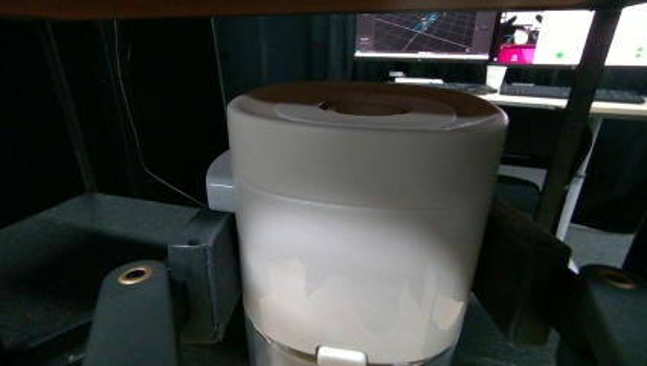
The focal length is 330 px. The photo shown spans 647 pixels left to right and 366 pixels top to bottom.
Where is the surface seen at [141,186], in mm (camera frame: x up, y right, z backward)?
(-17, -751, -1366)

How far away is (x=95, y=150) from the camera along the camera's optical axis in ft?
4.008

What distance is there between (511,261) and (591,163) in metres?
1.941

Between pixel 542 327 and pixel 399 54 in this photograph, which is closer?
pixel 542 327

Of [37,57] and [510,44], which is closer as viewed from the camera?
[37,57]

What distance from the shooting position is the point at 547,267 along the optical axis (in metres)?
0.070

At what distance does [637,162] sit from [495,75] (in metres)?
0.803

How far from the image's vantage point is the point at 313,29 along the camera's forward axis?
5.280ft

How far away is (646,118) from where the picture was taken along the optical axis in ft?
3.283

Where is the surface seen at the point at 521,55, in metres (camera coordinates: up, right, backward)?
(0.525, 0.818, -1.360)

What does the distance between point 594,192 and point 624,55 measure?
69.2 centimetres

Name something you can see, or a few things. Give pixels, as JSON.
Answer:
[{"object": "white lidded canister", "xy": [366, 221]}]

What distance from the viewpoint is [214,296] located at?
0.238 ft

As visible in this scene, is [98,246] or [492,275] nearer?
[492,275]

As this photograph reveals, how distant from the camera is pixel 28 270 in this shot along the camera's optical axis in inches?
8.12

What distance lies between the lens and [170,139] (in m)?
1.324

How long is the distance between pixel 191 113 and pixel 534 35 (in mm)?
1398

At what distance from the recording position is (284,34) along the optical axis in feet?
4.749
